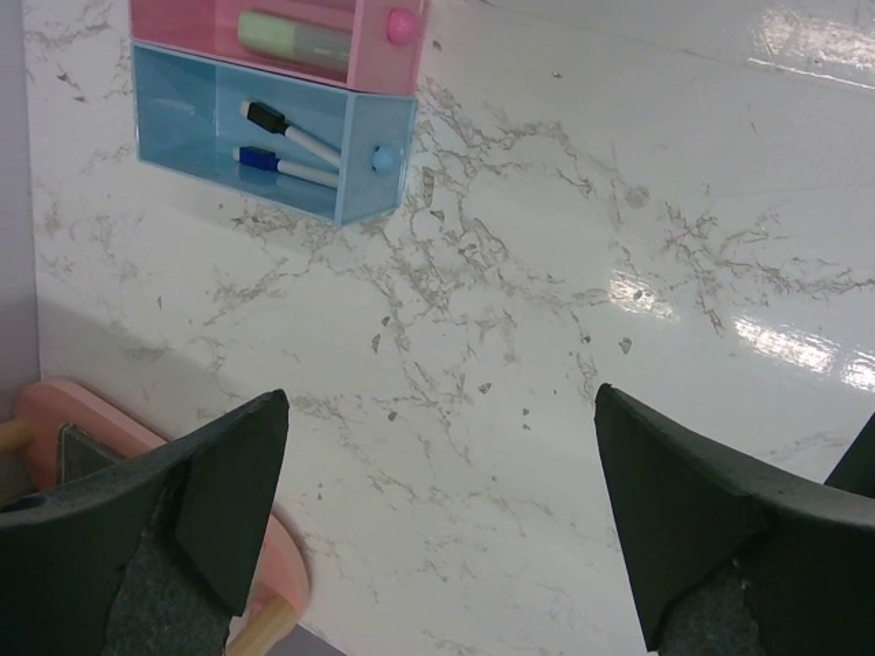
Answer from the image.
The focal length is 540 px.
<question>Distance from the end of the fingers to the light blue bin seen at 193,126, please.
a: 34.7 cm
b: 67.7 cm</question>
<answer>a</answer>
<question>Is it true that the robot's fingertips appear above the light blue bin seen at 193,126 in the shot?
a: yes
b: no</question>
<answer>b</answer>
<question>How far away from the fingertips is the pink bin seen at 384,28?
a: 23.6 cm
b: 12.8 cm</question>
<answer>a</answer>
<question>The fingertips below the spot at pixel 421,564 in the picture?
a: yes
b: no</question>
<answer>b</answer>
